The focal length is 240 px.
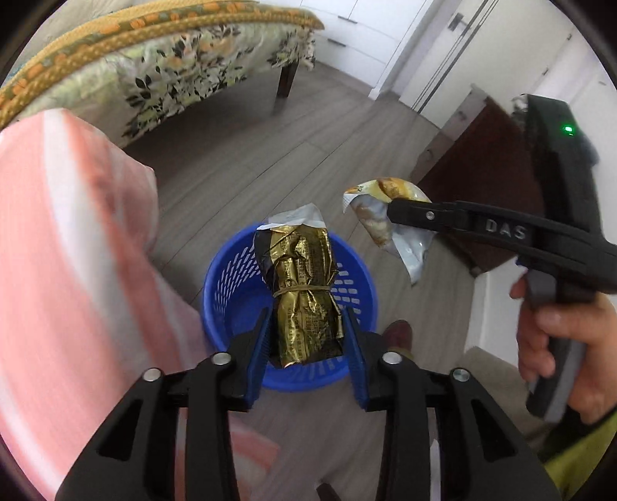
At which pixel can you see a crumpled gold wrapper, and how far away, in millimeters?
(305, 293), 114 millimeters

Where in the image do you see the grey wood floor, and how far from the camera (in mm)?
(270, 154), 798 mm

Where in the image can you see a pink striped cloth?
(77, 270)

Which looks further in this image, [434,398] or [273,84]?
[273,84]

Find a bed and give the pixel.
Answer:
[174,66]

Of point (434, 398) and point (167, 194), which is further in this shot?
point (167, 194)

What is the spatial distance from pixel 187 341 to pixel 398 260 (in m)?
0.709

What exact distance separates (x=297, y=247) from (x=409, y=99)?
2.059 metres

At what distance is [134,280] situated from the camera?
0.106 m

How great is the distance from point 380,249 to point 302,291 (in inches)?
26.90

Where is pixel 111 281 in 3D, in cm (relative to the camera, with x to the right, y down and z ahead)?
(-9.2, 1.1, 8.2)

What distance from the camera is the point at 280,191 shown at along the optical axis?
0.736 m

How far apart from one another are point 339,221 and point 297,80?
3.570 ft

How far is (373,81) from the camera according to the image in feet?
4.238

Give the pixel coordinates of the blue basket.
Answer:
[231,270]

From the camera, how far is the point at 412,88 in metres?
1.391

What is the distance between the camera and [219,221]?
628 mm

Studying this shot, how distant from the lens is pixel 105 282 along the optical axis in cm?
7.8

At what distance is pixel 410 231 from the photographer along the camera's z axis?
0.160m

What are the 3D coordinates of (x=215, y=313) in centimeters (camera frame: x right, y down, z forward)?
(-13.5, 8.1, 32.0)

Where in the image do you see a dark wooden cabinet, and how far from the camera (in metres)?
(482, 174), 0.554 metres

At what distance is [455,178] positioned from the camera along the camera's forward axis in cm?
62.5

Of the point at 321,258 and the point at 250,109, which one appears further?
the point at 250,109
